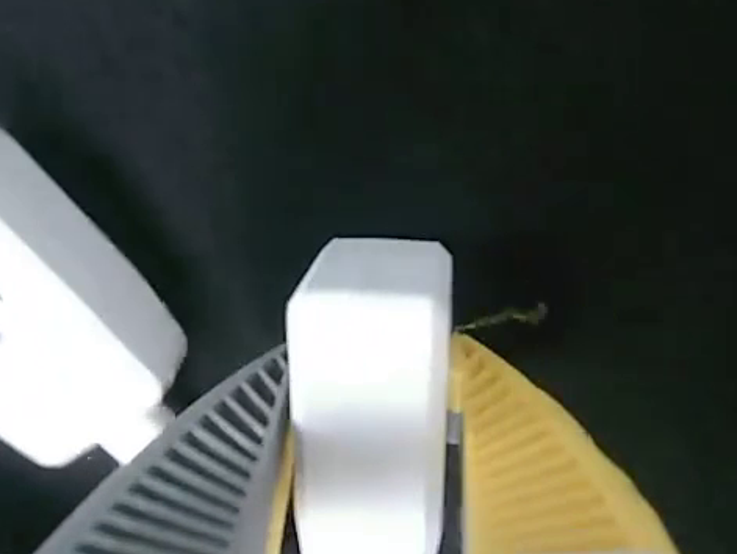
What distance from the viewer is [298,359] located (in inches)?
3.96

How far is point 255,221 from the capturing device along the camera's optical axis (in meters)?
0.115

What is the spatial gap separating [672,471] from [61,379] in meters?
0.103

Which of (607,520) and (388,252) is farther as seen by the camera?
(388,252)

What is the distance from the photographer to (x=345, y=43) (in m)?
0.103

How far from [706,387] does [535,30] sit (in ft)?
0.214

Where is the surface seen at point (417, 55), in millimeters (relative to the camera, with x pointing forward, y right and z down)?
(103, 7, -33)

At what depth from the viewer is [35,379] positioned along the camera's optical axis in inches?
4.29

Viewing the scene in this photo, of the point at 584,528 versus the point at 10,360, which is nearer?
the point at 584,528

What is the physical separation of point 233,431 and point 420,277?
3.4 cm

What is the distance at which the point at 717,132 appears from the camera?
0.340ft

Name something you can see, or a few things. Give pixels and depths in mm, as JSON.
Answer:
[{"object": "white rectangular block", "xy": [371, 398], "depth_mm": 101}, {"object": "white outlet socket", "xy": [21, 296], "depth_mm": 103}]

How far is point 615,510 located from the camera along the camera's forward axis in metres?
0.086

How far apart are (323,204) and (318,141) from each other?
0.033 ft

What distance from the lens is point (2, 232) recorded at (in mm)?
100

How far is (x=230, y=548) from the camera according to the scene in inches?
3.26

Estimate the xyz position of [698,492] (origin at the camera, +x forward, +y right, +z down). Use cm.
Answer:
(12.8, 5.8, 3.8)

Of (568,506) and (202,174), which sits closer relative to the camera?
(568,506)
